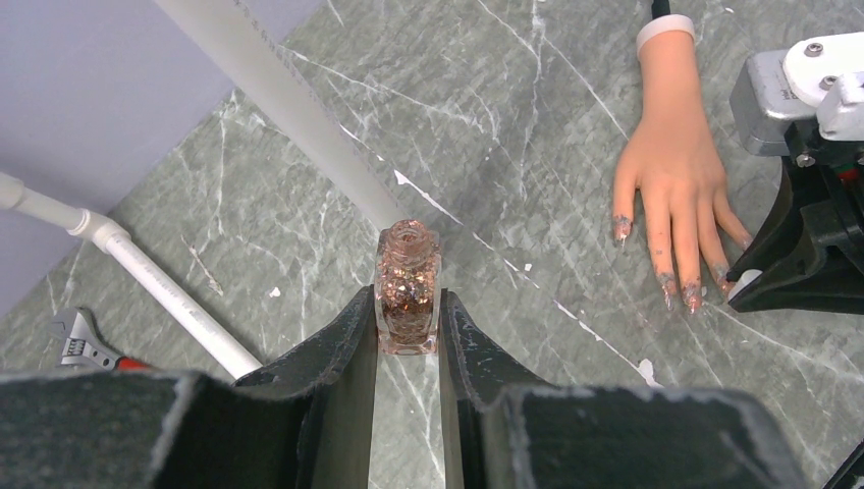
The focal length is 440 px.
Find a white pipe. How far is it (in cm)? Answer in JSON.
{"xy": [220, 24], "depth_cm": 16.0}
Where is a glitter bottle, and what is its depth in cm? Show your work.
Pixel: (409, 250)
Endpoints: (405, 354), (409, 220)
Size in pixels = √((409 - 405)² + (354 - 220)²) = 134 px
Real size ≈ 4.7 cm
Depth = focal length · real size / size in pixels = 440 · 4.7 / 134 = 15.4 cm
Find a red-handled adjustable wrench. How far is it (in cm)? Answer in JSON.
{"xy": [85, 350], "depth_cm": 48.3}
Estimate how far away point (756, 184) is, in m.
0.374
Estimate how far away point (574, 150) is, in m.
0.427
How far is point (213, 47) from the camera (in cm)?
16.6
